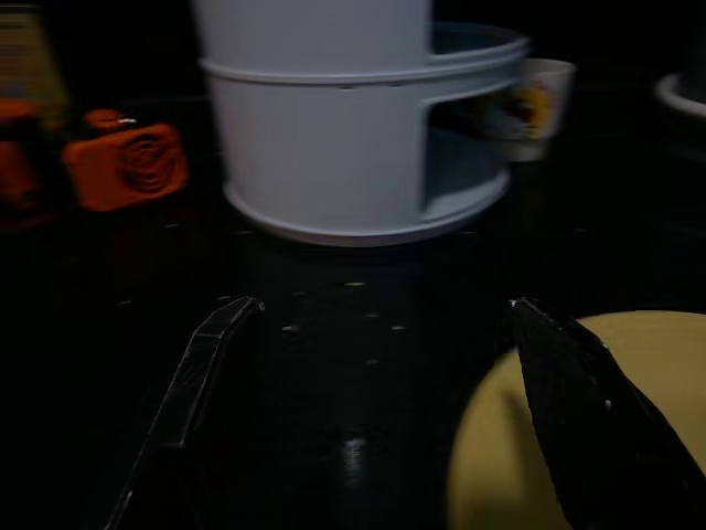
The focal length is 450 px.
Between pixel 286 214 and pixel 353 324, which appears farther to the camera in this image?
pixel 286 214

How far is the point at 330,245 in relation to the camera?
31.1cm

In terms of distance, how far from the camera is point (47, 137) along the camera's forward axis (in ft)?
1.142

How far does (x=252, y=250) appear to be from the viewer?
312mm

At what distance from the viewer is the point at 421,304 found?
0.843 feet

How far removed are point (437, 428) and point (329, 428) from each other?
0.046 metres

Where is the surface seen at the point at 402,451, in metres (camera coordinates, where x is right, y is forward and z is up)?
(0.019, 0.180, -0.078)

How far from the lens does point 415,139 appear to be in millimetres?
268

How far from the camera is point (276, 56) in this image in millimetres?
253

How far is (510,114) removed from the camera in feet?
1.302

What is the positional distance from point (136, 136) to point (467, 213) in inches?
10.17

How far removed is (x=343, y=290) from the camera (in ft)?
0.888

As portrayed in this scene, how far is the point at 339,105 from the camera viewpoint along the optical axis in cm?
25.6

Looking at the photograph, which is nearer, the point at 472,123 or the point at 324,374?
the point at 324,374

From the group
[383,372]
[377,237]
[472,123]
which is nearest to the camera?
[383,372]

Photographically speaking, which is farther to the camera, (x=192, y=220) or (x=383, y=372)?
(x=192, y=220)

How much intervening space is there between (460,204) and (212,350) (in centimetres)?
26.7

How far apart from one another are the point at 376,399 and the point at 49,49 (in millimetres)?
422

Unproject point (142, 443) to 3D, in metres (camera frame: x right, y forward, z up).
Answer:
(-0.030, 0.063, -0.026)

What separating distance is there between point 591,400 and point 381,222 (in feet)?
0.743

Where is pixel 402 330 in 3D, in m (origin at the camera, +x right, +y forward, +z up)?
(0.025, 0.240, -0.039)

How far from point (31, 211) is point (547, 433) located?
390mm

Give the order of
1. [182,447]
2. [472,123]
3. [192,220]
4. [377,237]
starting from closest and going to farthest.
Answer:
[182,447], [377,237], [192,220], [472,123]
